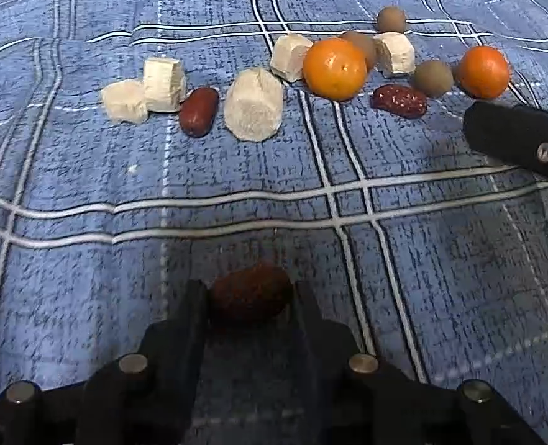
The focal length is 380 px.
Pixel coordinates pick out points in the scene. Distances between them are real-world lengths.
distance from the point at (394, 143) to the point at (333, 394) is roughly 12.8 cm
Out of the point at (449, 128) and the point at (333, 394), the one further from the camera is the point at (449, 128).
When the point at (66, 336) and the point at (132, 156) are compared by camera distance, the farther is the point at (132, 156).
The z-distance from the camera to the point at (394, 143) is 17.1 cm.
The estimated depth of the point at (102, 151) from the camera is 16.0 cm.
